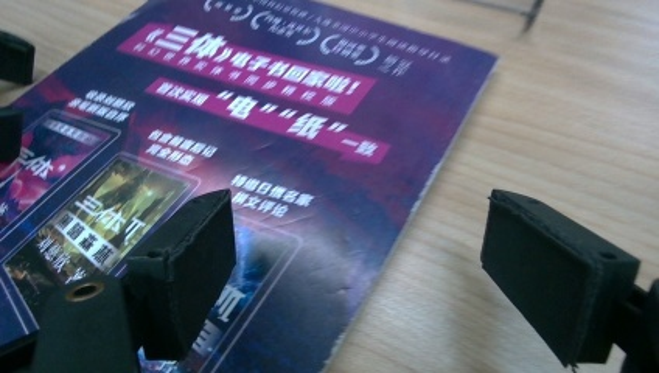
### Who's closer to the camera, the spot at pixel <297, 28> or the spot at pixel <310, 223>?
(a) the spot at pixel <310, 223>
(b) the spot at pixel <297, 28>
a

### What's the distance from my viewpoint to the spot at pixel <484, 90>?
(a) 54.7 centimeters
(b) 15.0 centimeters
(c) 104.3 centimeters
(d) 28.7 centimeters
b

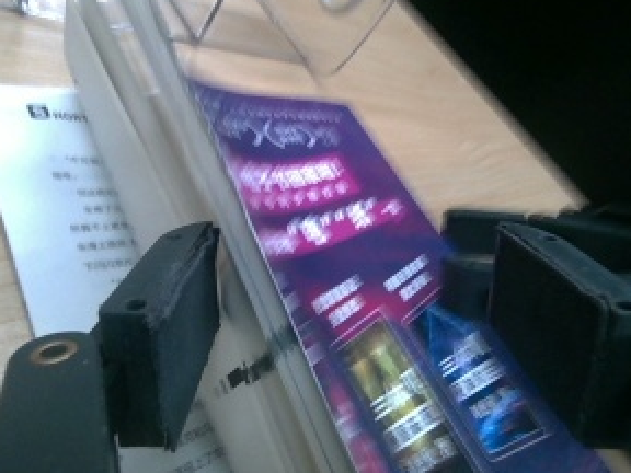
### Who's closer to the camera, the spot at pixel <450, 452> or the spot at pixel <274, 18>?
(a) the spot at pixel <450, 452>
(b) the spot at pixel <274, 18>
a

### What's the distance from my viewpoint to the spot at pixel <292, 371>?
(a) 2.4 centimeters
(b) 5.0 centimeters
(c) 10.2 centimeters
c

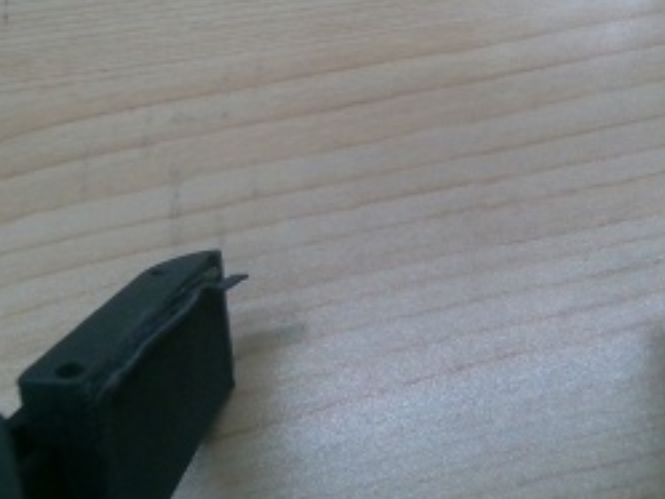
### Who's closer to the camera, the spot at pixel <113, 494> or the spot at pixel <244, 310>?
(a) the spot at pixel <113, 494>
(b) the spot at pixel <244, 310>
a

### What's the distance from my viewpoint to the spot at pixel <284, 68>?
(a) 14.0 centimeters
(b) 19.8 centimeters
a

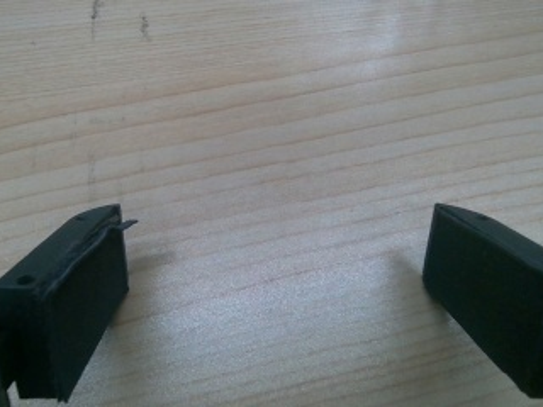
### Who's closer to the camera, the spot at pixel <165, 351> or the spot at pixel <357, 141>?
(a) the spot at pixel <357, 141>
(b) the spot at pixel <165, 351>
b

### What's the distance from my viewpoint to the spot at pixel <85, 190>?
(a) 6.1 centimeters
(b) 11.4 centimeters
b

